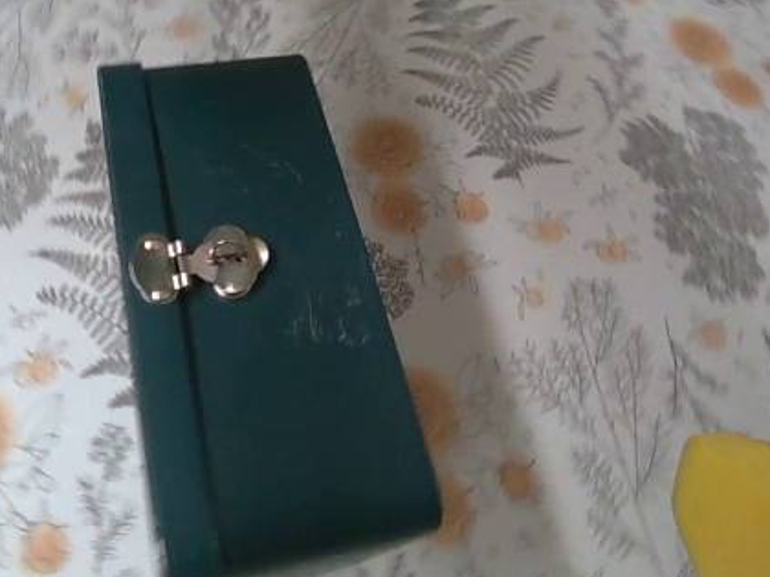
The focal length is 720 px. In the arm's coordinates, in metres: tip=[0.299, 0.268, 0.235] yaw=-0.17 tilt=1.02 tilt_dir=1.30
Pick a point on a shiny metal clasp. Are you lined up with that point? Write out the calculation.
Shiny metal clasp: pixel (230, 259)
Where the gripper would land if it went straight down: (255, 552)
Gap right in the image ≈ -0.011 m
Gap up in the image ≈ 0.077 m
Image right, in the arm's axes = (cos(yaw), sin(yaw)) = (cos(-0.17), sin(-0.17)) = (0.986, -0.169)
Image up, in the arm's axes = (-sin(yaw), cos(yaw)) = (0.169, 0.986)
Move = gap right × image right + gap up × image up = -0.011 × (0.986, -0.169) + 0.077 × (0.169, 0.986) = (0.002, 0.078) m
New position = tip + move = (0.299, 0.268) + (0.002, 0.078) = (0.301, 0.346) m
Distance to move = √(0.002² + 0.078²) = 0.078 m
Lined up (within 0.02 m)? 0.078 ≥ 0.02, so no
